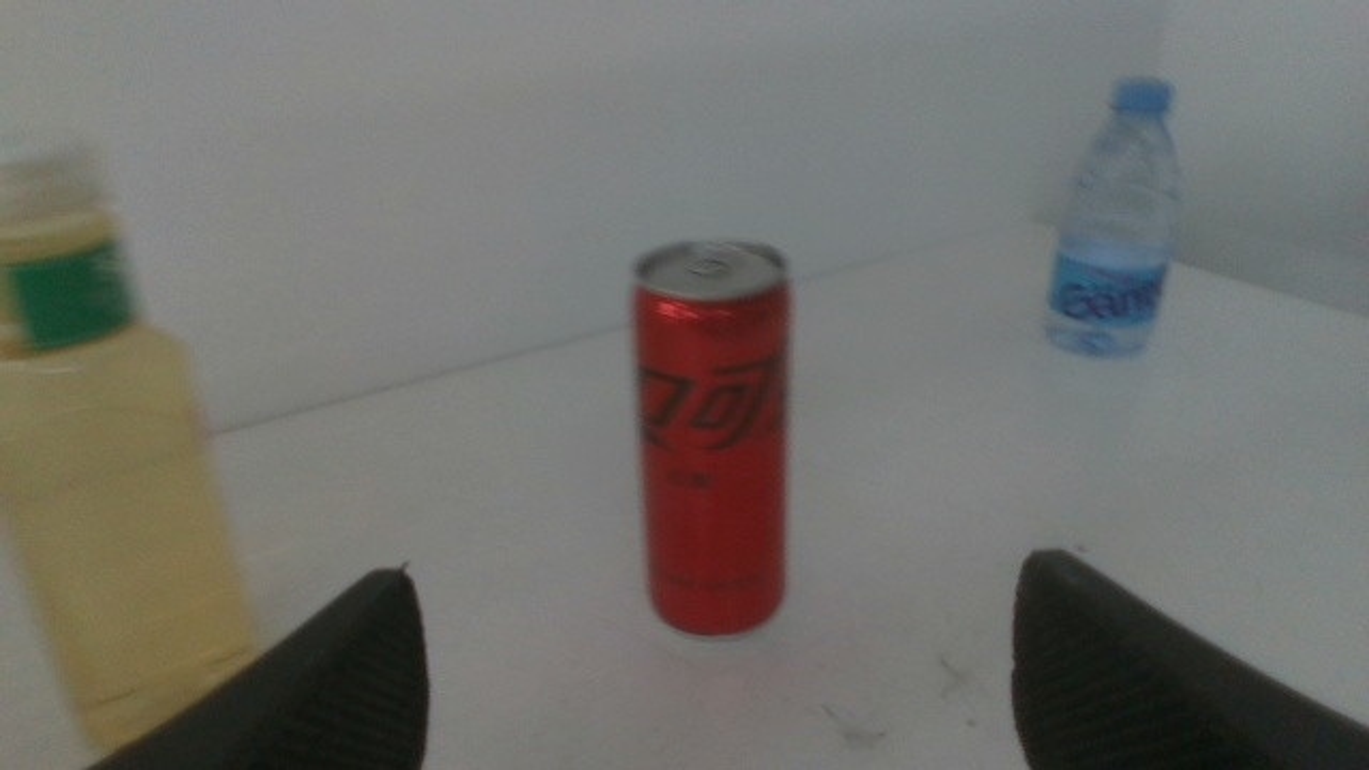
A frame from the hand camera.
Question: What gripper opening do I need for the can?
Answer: Around 51mm

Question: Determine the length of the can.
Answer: Around 145mm

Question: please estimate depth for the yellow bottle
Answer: Around 292mm

